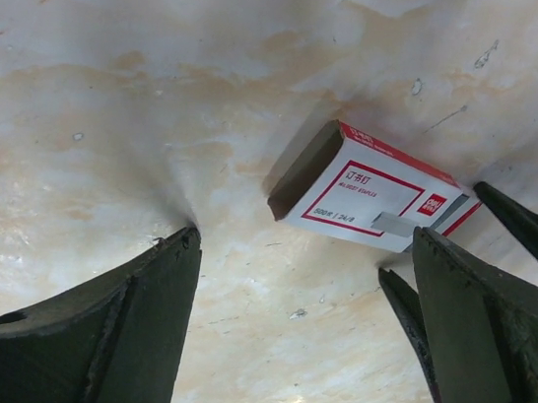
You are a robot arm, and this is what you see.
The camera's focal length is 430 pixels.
The separation between the fingertips and the staple box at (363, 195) measures 1.0 inches.
